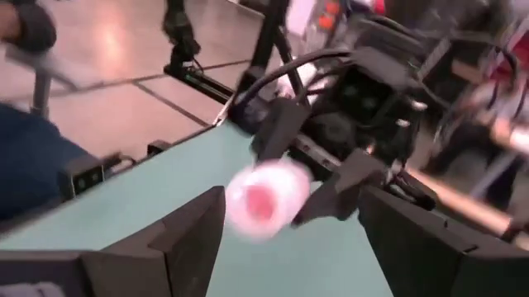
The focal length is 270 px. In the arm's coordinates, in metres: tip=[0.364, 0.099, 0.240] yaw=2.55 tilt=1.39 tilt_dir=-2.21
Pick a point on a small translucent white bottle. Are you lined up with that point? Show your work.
Small translucent white bottle: pixel (269, 189)
Spot straight below the gripper: below the image
Offset right in the image ≈ -0.005 m
Offset up in the image ≈ 0.018 m
Image right, in the arm's axes = (cos(yaw), sin(yaw)) = (cos(2.55), sin(2.55)) = (-0.830, 0.558)
Image up, in the arm's axes = (-sin(yaw), cos(yaw)) = (-0.558, -0.830)
Move = offset right × image right + offset up × image up = -0.005 × (-0.830, 0.558) + 0.018 × (-0.558, -0.830) = (-0.006, -0.018) m
New position = tip + move = (0.364, 0.099) + (-0.006, -0.018) = (0.358, 0.081) m
Distance to move = √((-0.006)² + (-0.018)²) = 0.019 m
Lined up (within 0.02 m)? 0.019 < 0.02, so yes
